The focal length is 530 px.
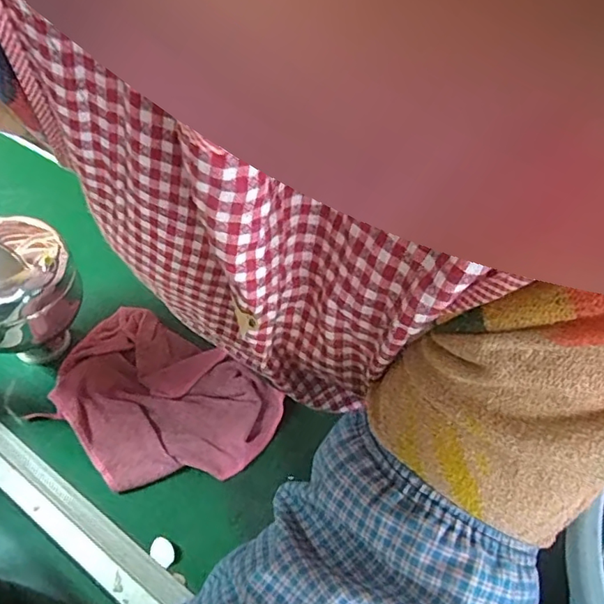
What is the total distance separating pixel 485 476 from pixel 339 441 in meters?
0.08

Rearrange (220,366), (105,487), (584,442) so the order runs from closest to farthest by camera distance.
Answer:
1. (584,442)
2. (105,487)
3. (220,366)

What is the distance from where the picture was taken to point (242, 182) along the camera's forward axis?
0.20 meters

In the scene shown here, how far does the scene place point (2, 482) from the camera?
0.49 m

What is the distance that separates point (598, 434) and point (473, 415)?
44 mm

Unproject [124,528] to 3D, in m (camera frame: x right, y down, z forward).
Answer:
(-0.157, 0.200, 0.466)

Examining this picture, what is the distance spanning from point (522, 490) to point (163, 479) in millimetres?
368

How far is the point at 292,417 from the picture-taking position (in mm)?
547

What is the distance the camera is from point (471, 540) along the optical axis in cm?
22.0

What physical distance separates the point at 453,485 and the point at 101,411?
1.340 feet

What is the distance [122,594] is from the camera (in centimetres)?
43.2

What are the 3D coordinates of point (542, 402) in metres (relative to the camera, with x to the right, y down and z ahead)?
(0.091, 0.038, 0.202)

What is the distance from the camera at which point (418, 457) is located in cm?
22.7

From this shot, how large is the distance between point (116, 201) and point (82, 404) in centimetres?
31.3

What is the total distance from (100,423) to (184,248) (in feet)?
1.00

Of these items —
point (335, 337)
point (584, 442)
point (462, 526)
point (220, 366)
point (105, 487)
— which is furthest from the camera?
point (220, 366)

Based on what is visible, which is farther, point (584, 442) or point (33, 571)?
point (33, 571)

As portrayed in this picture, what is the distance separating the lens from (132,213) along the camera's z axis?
28.3 centimetres

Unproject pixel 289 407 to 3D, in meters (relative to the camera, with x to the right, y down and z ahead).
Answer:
(-0.014, 0.109, 0.549)

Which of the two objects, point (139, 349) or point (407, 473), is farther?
point (139, 349)

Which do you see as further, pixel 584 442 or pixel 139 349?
pixel 139 349

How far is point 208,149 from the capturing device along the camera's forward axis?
0.606ft

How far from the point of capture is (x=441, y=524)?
0.22 metres
